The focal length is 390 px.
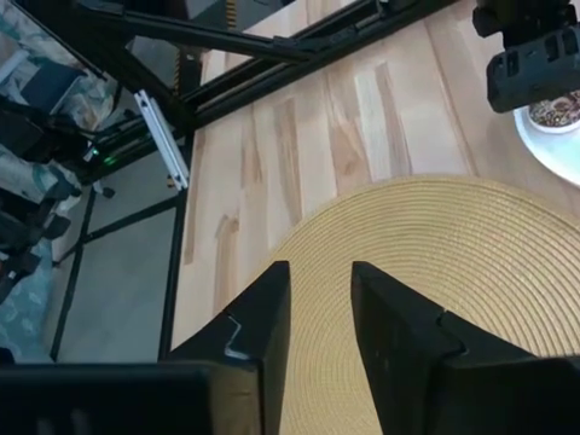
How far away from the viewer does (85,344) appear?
1899mm

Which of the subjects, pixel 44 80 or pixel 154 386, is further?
pixel 44 80

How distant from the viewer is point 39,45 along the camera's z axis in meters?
2.581

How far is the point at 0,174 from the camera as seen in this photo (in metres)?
2.255

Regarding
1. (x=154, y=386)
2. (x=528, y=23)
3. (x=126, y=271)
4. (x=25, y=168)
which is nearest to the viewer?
(x=154, y=386)

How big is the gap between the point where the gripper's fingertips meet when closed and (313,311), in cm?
29.2

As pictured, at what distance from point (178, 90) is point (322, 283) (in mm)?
439

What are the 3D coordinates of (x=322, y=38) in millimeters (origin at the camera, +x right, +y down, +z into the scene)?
(43, -242, 527)

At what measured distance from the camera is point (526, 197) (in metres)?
0.332

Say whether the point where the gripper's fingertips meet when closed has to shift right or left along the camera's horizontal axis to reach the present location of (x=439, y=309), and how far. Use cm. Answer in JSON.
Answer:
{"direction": "right", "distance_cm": 1.8}

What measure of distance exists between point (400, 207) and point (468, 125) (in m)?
0.107

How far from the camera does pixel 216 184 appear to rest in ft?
1.823

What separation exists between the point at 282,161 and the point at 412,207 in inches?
7.47

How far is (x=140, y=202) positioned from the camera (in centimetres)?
218.7

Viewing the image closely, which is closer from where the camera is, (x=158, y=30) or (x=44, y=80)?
(x=158, y=30)

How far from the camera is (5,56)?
2.298 meters

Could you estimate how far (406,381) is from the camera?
7.0 cm

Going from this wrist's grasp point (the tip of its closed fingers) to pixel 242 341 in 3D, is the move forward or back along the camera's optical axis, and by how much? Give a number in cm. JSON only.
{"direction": "back", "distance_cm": 4.6}

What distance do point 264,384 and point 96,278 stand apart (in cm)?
229.4

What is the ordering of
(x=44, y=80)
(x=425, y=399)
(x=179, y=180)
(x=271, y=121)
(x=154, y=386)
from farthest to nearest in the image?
(x=44, y=80)
(x=179, y=180)
(x=271, y=121)
(x=425, y=399)
(x=154, y=386)

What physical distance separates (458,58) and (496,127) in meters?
0.106

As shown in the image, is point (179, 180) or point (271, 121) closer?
point (271, 121)

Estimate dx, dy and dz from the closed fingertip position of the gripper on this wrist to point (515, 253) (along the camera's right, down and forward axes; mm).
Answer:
(173, 11, 209)

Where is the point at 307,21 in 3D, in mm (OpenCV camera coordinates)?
(27, -306, 609)

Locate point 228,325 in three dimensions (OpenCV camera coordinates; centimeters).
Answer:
(-1.1, 1.9, 6.9)

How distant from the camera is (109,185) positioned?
245.7 centimetres

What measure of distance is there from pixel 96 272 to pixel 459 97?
7.034 feet
